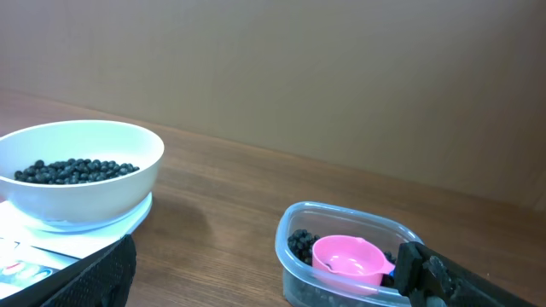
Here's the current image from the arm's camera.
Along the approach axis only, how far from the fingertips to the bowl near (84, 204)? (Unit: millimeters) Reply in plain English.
I'd say 143 millimetres.

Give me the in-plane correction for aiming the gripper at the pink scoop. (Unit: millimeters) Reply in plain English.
About 86 millimetres right and 163 millimetres down.

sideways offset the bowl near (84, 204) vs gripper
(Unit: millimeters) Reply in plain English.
Maybe 177 millimetres left.

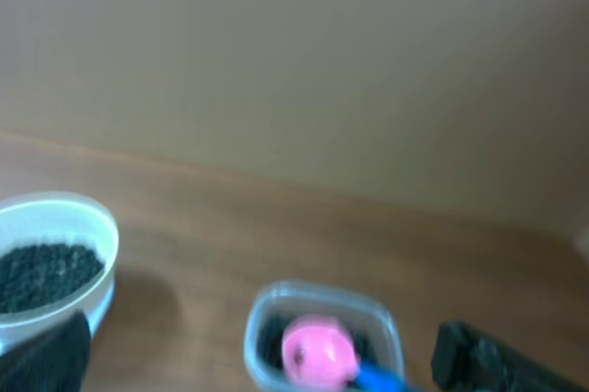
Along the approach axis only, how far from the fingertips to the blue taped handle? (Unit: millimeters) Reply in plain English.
I'd say 168 millimetres.

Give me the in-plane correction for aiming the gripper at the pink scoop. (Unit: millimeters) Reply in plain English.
About 55 millimetres right and 246 millimetres down.

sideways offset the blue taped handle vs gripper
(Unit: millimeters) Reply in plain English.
Maybe 101 millimetres right.

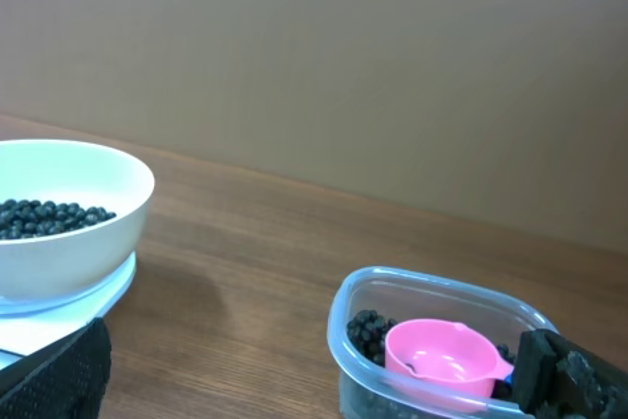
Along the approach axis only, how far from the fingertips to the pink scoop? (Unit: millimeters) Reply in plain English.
I'd say 163 millimetres.

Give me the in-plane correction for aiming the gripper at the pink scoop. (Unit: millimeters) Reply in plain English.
About 86 millimetres right and 163 millimetres down.

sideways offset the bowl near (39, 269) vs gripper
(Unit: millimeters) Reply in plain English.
Maybe 173 millimetres left.

